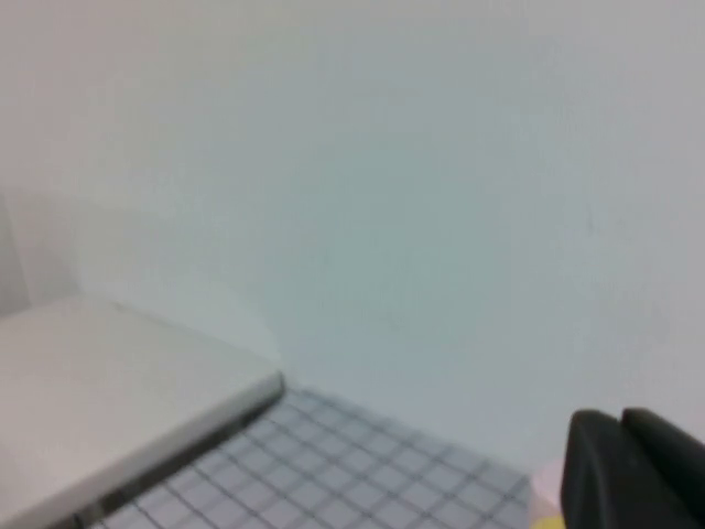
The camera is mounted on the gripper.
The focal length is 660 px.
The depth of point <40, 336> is 102.9 centimetres.
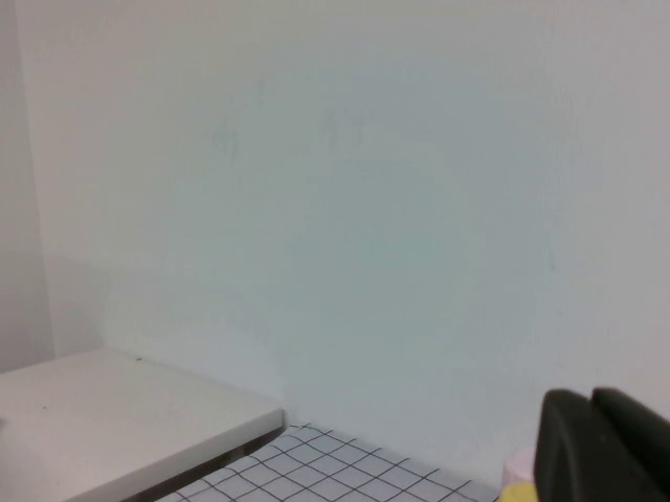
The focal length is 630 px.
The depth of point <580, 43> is 55.6 centimetres.
